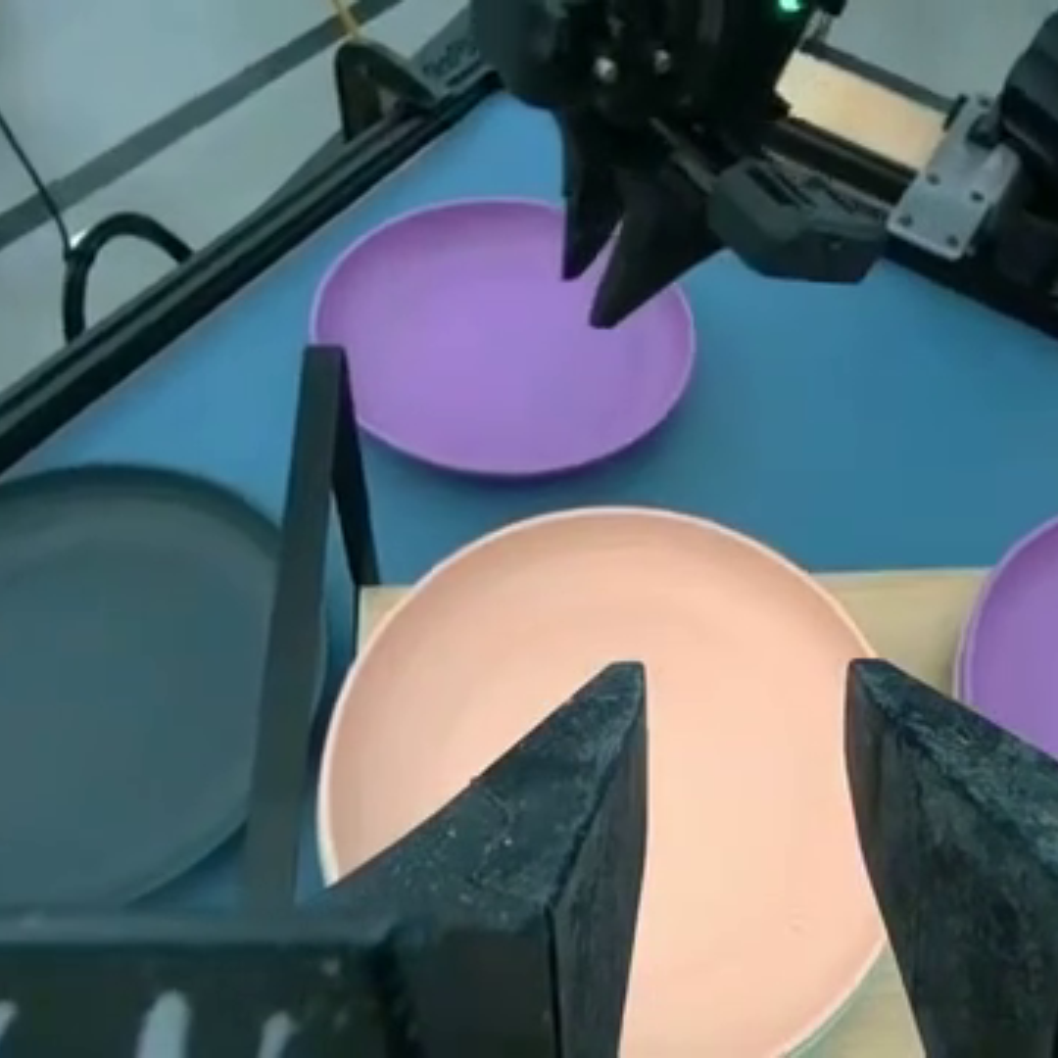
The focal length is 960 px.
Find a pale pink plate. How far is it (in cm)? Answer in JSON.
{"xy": [586, 589], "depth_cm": 36.3}
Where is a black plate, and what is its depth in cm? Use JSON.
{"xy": [4, 739], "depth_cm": 36.2}
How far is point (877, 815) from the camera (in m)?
0.094
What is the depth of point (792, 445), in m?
0.514
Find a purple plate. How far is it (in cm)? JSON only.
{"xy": [506, 392], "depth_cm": 49.2}
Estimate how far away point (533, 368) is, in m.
0.504
